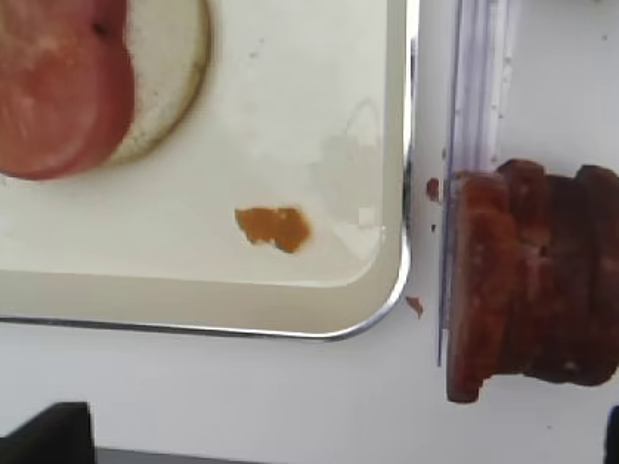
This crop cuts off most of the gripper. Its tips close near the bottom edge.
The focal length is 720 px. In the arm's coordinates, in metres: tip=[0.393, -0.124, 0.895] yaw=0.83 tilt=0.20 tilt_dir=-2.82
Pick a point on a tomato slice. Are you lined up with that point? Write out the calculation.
Tomato slice: at (40, 90)
Spot straight below the gripper: (408, 273)
Gap right in the image ≈ -0.113 m
Gap up in the image ≈ 0.052 m
Image right, in the arm's axes = (cos(yaw), sin(yaw)) = (cos(0.83), sin(0.83)) = (0.675, 0.738)
Image up, in the arm's axes = (-sin(yaw), cos(yaw)) = (-0.738, 0.675)
Move = gap right × image right + gap up × image up = -0.113 × (0.675, 0.738) + 0.052 × (-0.738, 0.675) = (-0.115, -0.048) m
Target = tip + move = (0.393, -0.124) + (-0.115, -0.048) = (0.278, -0.172) m
Distance to move = √((-0.115)² + (-0.048)²) = 0.125 m
Lined up (within 0.02 m)? 0.125 ≥ 0.02, so no
